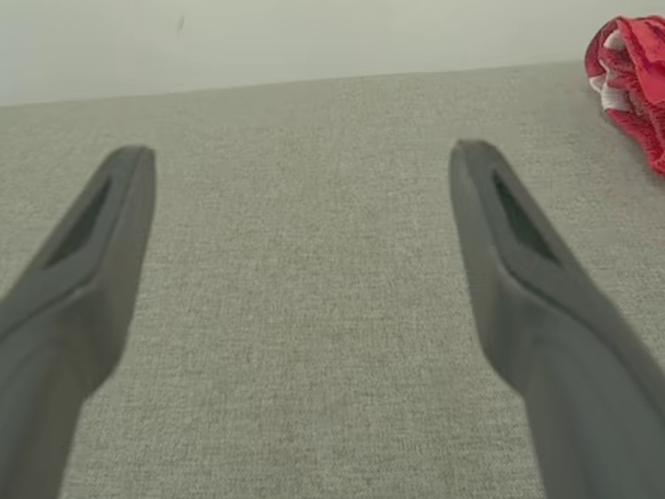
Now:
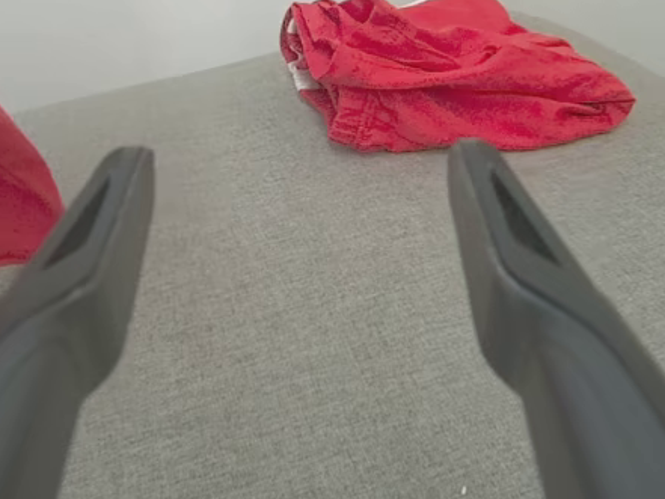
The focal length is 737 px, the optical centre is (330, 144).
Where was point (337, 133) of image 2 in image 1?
[664, 164]
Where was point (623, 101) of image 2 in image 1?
out of view
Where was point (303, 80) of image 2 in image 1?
[612, 99]
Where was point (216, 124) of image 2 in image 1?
[515, 131]
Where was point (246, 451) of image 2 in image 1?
hidden
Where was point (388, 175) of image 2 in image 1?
out of view
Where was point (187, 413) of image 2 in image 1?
[515, 430]
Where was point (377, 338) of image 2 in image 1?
out of view
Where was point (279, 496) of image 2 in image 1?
out of view
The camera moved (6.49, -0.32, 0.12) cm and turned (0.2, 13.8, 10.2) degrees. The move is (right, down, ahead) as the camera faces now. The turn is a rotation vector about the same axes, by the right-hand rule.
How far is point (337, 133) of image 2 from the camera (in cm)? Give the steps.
In image 1: (664, 164)
Lens distortion: small
Corrected for the turn = (664, 164) rotated by (-0.2, -13.8, -10.2) degrees = (467, 125)
Shift in x = 467 - 337 = 130 px
Pixels from centre = 467 - 330 = 137 px
Depth = (focal length × move right - pixels from centre × move ahead) / shift = (737 × 6.49 - 137 × 0.12) / 130 = (4783.13 - 16.44) / 130 = 4766.69 / 130 = 36.7 cm
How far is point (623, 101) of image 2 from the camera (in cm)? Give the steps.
In image 1: out of view, so can't triangulate
Depth ≈ 37.8 cm
